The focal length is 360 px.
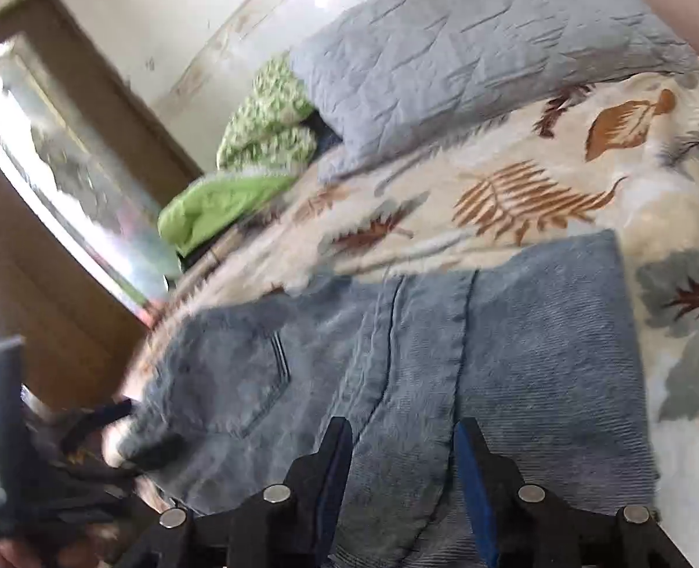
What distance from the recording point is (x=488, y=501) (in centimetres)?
6.7

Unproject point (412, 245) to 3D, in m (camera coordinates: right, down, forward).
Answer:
(0.055, -0.034, 0.310)

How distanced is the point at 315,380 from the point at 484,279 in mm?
125

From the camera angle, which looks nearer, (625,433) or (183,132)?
(625,433)

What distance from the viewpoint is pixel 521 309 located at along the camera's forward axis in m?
0.154

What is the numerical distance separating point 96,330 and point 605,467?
122.0 centimetres

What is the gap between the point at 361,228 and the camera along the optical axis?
41.4cm

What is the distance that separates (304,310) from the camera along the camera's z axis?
0.999ft

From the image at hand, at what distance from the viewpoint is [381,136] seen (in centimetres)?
51.9

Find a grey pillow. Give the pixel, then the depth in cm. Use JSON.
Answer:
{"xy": [479, 38], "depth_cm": 40.8}

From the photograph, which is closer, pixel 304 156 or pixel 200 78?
pixel 304 156

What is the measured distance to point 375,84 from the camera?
1.704 ft

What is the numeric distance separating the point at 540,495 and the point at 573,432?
0.062 m

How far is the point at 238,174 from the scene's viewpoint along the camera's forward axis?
726 millimetres

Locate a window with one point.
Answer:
(44,166)

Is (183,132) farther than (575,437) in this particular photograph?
Yes

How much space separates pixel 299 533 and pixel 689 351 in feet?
0.565

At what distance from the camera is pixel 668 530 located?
6.4 centimetres

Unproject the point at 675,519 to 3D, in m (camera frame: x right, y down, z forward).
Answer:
(0.116, 0.082, 0.065)
